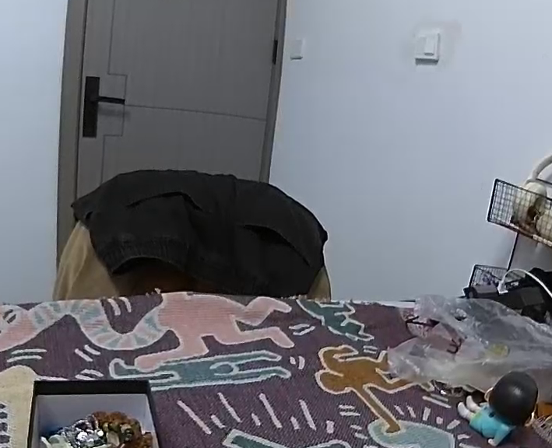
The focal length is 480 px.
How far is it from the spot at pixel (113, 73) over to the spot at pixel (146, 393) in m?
1.56 meters.
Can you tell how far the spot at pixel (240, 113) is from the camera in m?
2.00 meters.
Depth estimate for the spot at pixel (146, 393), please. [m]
0.40 meters.
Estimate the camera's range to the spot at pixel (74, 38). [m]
1.58 meters.
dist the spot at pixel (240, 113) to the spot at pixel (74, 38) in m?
0.74 meters.
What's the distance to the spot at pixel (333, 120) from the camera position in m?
1.73 meters.
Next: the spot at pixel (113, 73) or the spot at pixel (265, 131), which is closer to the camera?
The spot at pixel (113, 73).
